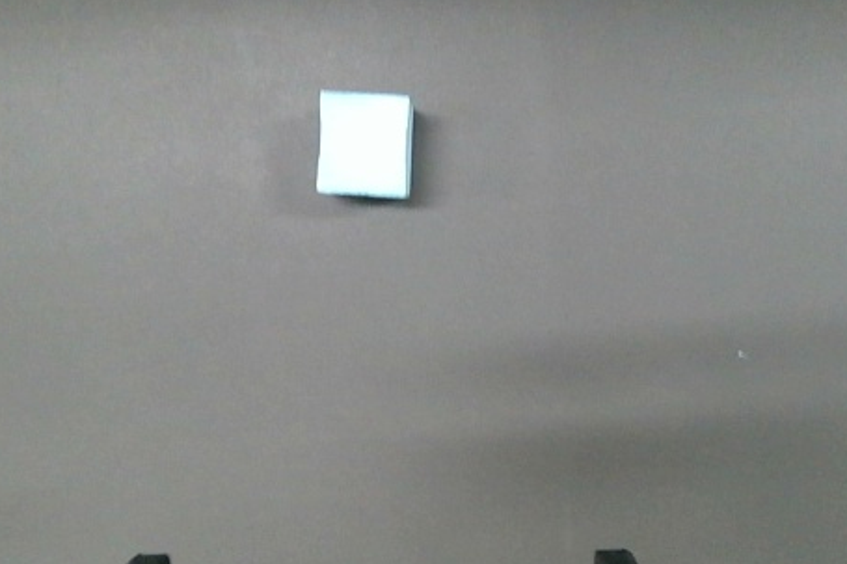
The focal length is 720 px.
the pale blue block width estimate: 5.7 centimetres
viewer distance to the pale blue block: 46.1 centimetres
